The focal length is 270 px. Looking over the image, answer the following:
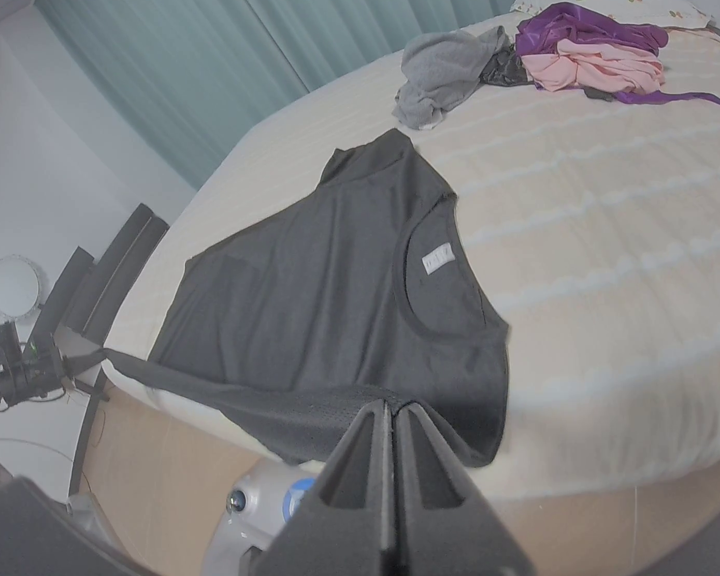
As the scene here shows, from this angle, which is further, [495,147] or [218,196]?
[218,196]

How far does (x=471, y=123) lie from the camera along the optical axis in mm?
349

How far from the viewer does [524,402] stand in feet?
0.506

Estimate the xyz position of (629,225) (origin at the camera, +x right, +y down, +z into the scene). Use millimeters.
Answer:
(233, -50, 162)

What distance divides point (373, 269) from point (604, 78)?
434 millimetres

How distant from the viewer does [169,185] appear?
7.026ft

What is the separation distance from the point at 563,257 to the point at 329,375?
230mm

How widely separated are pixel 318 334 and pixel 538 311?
20.4 cm

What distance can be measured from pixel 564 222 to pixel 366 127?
464 millimetres

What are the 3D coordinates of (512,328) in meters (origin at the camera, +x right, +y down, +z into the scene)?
(0.114, 0.032, 0.184)

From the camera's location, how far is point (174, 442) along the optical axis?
960 mm

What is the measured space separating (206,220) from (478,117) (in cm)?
75.7

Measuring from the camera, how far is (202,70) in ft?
4.405

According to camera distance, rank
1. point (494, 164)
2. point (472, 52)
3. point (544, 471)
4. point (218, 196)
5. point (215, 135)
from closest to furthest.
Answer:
1. point (544, 471)
2. point (494, 164)
3. point (472, 52)
4. point (218, 196)
5. point (215, 135)

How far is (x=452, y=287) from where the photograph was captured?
0.747ft

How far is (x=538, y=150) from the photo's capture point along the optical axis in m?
0.255

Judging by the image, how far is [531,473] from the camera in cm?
13.5

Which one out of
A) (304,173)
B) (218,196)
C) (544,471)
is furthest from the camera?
(218,196)

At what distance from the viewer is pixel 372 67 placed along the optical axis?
2.998 feet

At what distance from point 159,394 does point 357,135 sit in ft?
2.034

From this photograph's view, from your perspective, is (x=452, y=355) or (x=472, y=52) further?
(x=472, y=52)

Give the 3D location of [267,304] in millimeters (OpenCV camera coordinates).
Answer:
(-123, 23, 350)

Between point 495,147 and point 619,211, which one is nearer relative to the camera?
point 619,211
